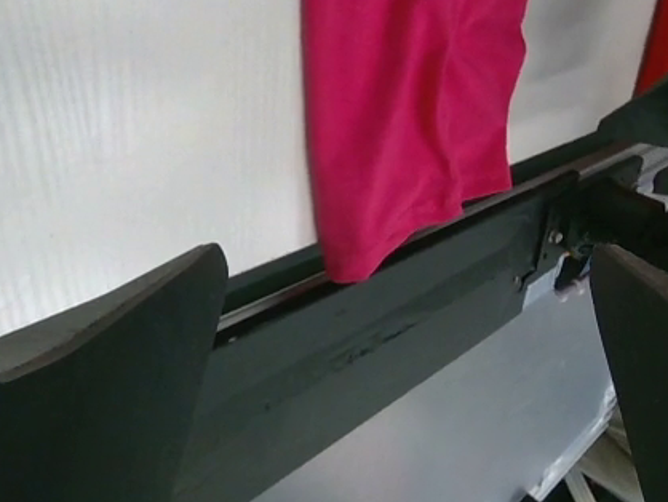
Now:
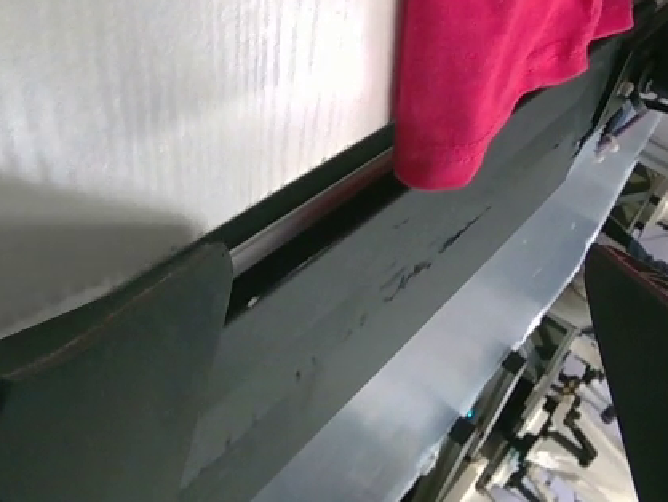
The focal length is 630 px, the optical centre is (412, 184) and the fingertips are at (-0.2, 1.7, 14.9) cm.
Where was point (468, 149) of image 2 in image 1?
[357, 254]
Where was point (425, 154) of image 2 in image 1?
[337, 257]
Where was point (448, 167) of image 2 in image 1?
[350, 265]
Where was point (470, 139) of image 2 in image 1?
[360, 249]
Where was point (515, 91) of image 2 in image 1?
[405, 227]
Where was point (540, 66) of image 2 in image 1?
[425, 212]
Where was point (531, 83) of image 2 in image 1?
[419, 223]
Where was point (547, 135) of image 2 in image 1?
[480, 270]
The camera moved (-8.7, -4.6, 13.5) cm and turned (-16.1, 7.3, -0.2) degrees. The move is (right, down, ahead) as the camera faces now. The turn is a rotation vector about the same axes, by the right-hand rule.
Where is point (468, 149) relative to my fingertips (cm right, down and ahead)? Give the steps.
In image 1: (357, 254)
Lens distortion: small
Corrected for the turn = (357, 254) rotated by (16.1, -7.3, 0.2) degrees = (273, 75)
Shift in x = 273 - 468 = -195 px
Pixels from centre = 273 - 412 = -139 px
Depth = (focal length · move right - pixels from centre · move ahead) / shift = (630 · (-8.7) - (-139) · 13.5) / (-195) = (-5481 - (-1876.5)) / (-195) = -3604.5 / (-195) = 18.5 cm
Right of the camera = (x - centre x) · depth / focal length = (468 - 412) · 18.5 / 630 = 1.6 cm
Down from the camera = (y - centre y) · depth / focal length = (149 - 184) · 18.5 / 630 = -1.0 cm
From the fingertips = (right, down, depth) - fingertips = (1.6, -1.0, 18.5) - (-0.2, 1.7, 14.9) = (1.8, -2.7, 3.6) cm
Would the fingertips close on that exact spot? no
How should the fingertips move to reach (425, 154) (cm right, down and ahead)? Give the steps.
In image 1: (337, 257)
Lens distortion: small
Corrected for the turn = (337, 257) rotated by (16.1, -7.3, 0.2) degrees = (253, 78)
Shift in x = 253 - 425 = -172 px
Pixels from centre = 253 - 412 = -159 px
Depth = (focal length · move right - pixels from centre · move ahead) / shift = (630 · (-8.7) - (-159) · 13.5) / (-172) = (-5481 - (-2146.5)) / (-172) = -3334.5 / (-172) = 19.4 cm
Right of the camera = (x - centre x) · depth / focal length = (425 - 412) · 19.4 / 630 = 0.4 cm
Down from the camera = (y - centre y) · depth / focal length = (154 - 184) · 19.4 / 630 = -0.9 cm
From the fingertips = (right, down, depth) - fingertips = (0.4, -0.9, 19.4) - (-0.2, 1.7, 14.9) = (0.6, -2.6, 4.5) cm
Would the fingertips close on that exact spot? no
